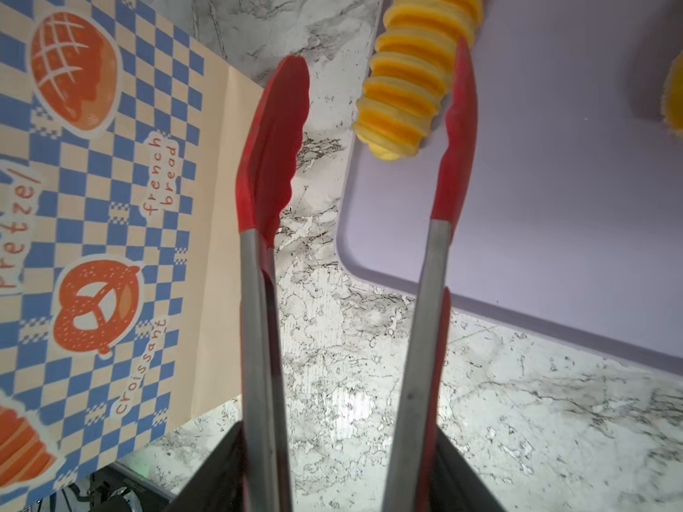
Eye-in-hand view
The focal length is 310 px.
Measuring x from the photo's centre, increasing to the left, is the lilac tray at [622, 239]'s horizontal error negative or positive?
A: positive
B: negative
B
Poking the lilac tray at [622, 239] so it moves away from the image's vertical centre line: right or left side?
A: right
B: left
B
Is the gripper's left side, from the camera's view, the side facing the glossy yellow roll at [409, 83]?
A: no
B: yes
A
